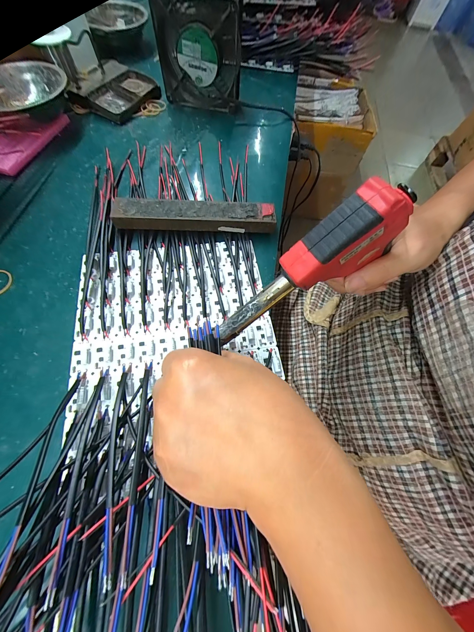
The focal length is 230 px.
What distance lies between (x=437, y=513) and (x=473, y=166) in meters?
0.36

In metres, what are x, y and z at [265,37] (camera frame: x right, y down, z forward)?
(0.054, -0.529, 0.439)

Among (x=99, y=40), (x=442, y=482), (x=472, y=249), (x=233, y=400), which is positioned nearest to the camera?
(x=233, y=400)

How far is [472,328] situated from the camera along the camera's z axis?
0.529 ft

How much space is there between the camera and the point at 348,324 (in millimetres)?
294

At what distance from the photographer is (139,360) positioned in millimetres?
221

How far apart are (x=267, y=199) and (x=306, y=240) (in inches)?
7.68

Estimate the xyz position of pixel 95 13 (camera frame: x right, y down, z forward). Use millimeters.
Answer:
(-283, -605, 463)

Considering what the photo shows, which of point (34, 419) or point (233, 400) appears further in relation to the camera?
point (34, 419)

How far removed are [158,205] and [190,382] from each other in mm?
234

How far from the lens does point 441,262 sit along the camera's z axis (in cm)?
20.3

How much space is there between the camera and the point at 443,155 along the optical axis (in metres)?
1.48

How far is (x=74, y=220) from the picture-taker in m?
0.29

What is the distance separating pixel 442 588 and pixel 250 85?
783mm

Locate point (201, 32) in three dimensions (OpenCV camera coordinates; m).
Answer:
(-0.049, -0.390, 0.318)

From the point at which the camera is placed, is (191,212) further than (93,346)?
Yes

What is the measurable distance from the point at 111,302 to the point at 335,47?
0.63m

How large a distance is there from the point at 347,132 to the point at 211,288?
3.517 feet

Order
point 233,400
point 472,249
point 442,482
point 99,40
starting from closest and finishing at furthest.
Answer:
point 233,400, point 472,249, point 442,482, point 99,40

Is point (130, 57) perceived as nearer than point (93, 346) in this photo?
No

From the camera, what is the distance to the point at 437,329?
0.19m

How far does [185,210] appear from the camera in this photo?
10.69 inches

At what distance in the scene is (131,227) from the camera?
276 mm
